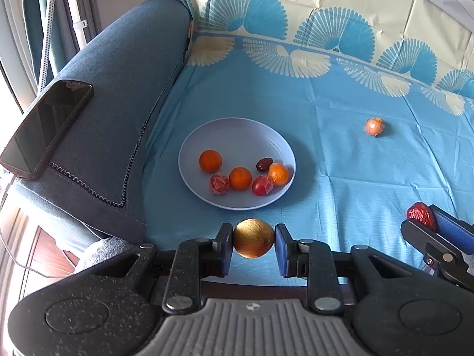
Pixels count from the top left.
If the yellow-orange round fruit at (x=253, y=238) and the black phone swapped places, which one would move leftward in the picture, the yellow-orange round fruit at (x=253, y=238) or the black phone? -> the yellow-orange round fruit
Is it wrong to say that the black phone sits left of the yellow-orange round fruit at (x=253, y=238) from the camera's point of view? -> no
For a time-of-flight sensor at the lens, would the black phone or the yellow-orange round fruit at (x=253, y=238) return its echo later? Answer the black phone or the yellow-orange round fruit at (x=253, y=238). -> the black phone
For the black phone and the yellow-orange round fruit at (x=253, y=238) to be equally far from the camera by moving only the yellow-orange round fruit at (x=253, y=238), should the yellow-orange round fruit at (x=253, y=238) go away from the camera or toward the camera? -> away from the camera
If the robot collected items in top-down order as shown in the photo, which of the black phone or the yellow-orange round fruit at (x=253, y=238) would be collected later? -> the yellow-orange round fruit
